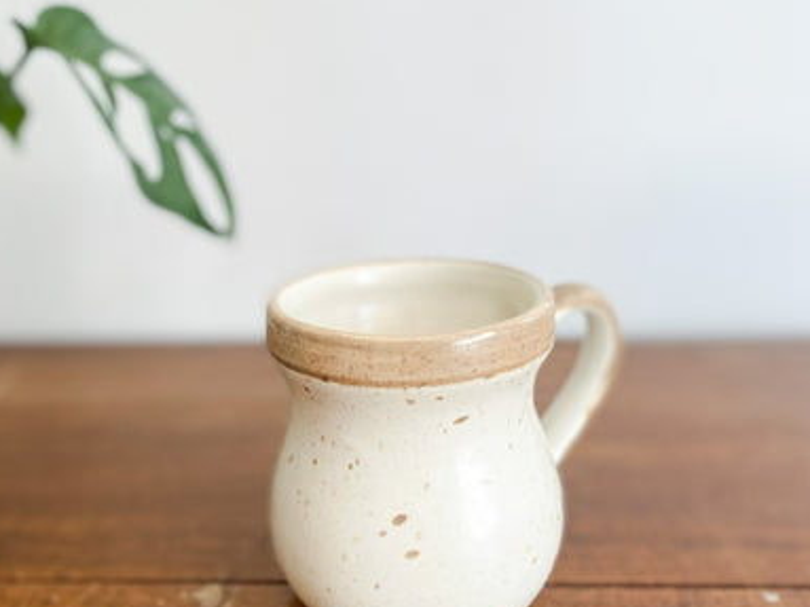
Prompt: Estimate depth: the mug rim near (411,347).
Response: About 16.3 in

Prompt: What is the direct line distance between point (166,320) and the white speckled mug near (426,445)?
Response: About 12.5 in

Prompt: How far does the white speckled mug near (426,445) lie from the point of view of this shot?
Response: About 16.9 in

Prompt: How far away from the viewer does point (476,13) sit?
Response: About 26.1 in

Prompt: Range to point (22,330)?
Response: About 28.6 in

Prompt: What's the distance from my viewpoint to point (166,320)?
Response: About 28.4 in

